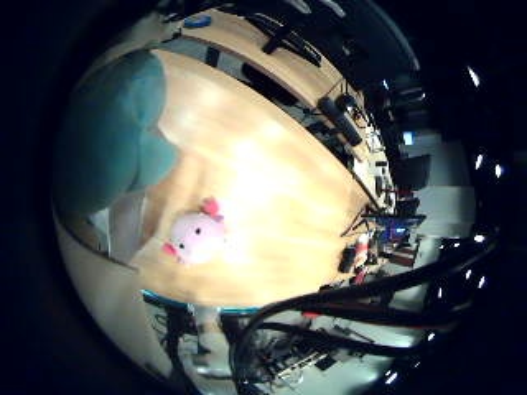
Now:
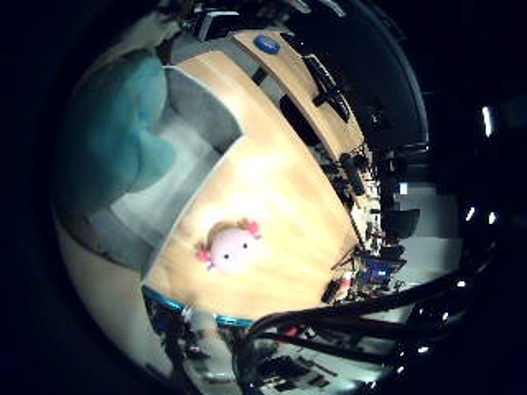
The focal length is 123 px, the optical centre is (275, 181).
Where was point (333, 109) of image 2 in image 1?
[295, 54]
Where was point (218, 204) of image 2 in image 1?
[173, 192]
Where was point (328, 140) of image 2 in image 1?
[295, 86]
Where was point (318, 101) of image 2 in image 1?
[269, 48]
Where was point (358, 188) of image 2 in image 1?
[352, 137]
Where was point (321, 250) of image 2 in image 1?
[323, 218]
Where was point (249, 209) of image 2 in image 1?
[209, 189]
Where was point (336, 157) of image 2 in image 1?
[312, 104]
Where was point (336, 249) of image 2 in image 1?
[344, 213]
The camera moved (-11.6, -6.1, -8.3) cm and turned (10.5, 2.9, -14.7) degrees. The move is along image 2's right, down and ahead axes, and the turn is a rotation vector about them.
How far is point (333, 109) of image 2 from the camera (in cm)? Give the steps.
Match in image 1: (295, 54)
Lens distortion: too large to triangulate
Depth by eye ≈ 59.2 cm
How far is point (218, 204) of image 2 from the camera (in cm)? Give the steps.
Match in image 1: (173, 192)
Lens distortion: too large to triangulate
Depth by eye ≈ 32.1 cm
